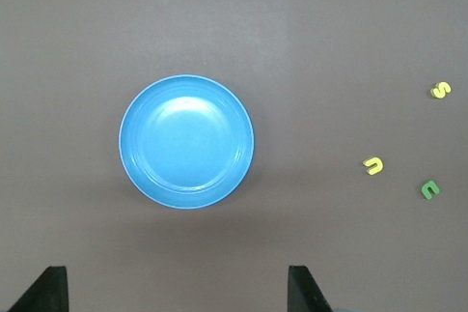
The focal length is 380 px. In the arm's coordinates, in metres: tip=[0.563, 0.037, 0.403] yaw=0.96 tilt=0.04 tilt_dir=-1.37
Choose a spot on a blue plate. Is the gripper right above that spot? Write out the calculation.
Blue plate: at (185, 138)
Going straight down, the gripper lands at: (203, 142)
Error right in the picture ~ -0.026 m
Error up in the picture ~ 0.006 m
Picture right, in the arm's axes = (cos(yaw), sin(yaw)) = (cos(0.96), sin(0.96)) = (0.574, 0.819)
Picture up, in the arm's axes = (-sin(yaw), cos(yaw)) = (-0.819, 0.574)
Move = error right * picture right + error up * picture up = -0.026 * (0.574, 0.819) + 0.006 * (-0.819, 0.574) = (-0.020, -0.018) m
Target = tip + move = (0.563, 0.037) + (-0.020, -0.018) = (0.543, 0.019) m
Length of the move = sqrt((-0.020)**2 + (-0.018)**2) = 0.027 m
Lined up (within 0.02 m)? 0.027 >= 0.02, so no
